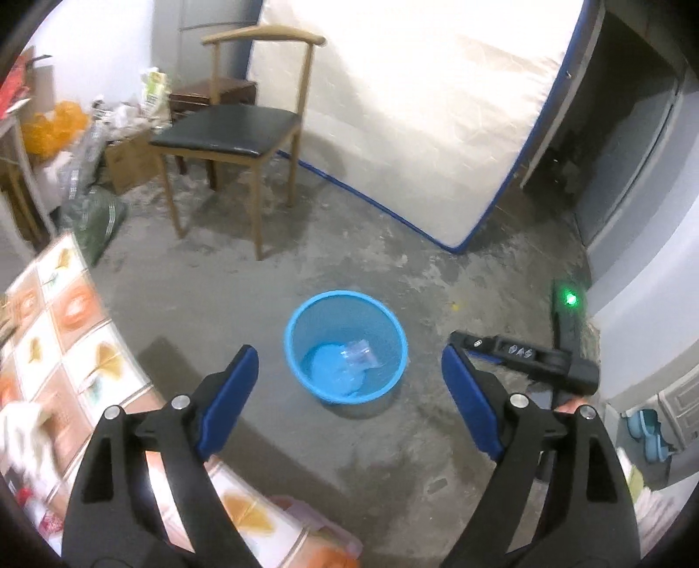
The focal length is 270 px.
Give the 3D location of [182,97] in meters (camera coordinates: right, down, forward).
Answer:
(-0.687, -0.733, 0.739)

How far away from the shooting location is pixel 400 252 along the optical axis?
3.436ft

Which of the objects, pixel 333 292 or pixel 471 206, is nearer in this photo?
pixel 333 292

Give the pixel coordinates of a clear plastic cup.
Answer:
(360, 355)

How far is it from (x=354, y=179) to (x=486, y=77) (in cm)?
73.8

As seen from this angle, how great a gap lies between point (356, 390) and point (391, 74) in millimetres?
1089

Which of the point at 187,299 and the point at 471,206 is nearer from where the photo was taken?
the point at 187,299

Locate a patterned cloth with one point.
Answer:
[57,348]

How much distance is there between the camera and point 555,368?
184 millimetres

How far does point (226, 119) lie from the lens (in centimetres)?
64.9

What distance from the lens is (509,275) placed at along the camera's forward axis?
1119mm

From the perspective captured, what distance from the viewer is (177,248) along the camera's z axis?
835 millimetres

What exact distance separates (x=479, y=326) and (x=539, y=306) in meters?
0.453

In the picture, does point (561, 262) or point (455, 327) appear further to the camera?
point (561, 262)

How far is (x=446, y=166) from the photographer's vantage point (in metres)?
0.907

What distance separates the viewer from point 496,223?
4.532 feet

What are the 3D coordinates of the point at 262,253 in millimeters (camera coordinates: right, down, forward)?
(-311, -87, 902)

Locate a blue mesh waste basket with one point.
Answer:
(384, 324)

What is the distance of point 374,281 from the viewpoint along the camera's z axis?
92.8 cm

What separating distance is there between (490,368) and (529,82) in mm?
989

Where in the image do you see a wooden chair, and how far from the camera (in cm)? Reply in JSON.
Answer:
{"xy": [231, 127], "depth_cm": 62.2}

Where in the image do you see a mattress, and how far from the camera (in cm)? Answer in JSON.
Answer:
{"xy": [414, 109], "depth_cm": 84.3}
